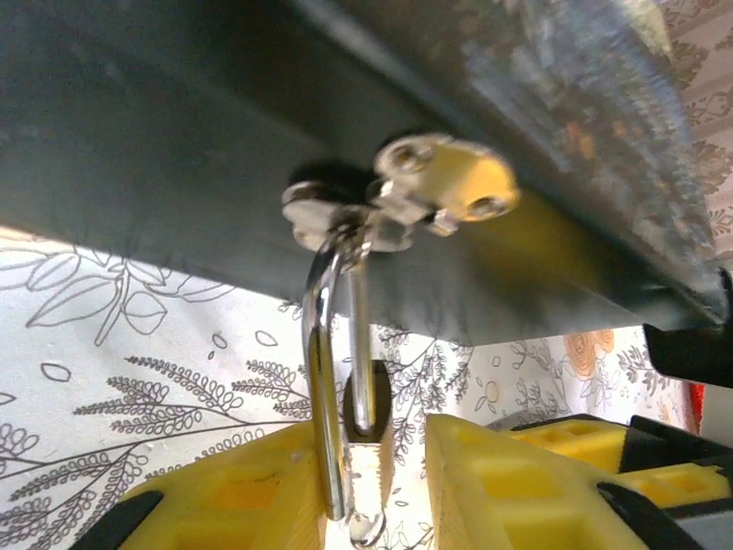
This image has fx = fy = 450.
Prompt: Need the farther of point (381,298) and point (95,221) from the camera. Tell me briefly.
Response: Point (381,298).

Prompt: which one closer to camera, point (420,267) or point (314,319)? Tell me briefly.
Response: point (314,319)

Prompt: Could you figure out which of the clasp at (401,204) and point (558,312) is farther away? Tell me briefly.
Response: It's point (558,312).

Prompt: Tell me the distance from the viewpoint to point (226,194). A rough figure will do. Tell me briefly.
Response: 7 centimeters.

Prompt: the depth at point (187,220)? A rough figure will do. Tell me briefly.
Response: 8 centimeters or so.

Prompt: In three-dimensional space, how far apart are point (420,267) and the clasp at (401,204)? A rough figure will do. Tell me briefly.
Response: Estimated: 3 centimeters.

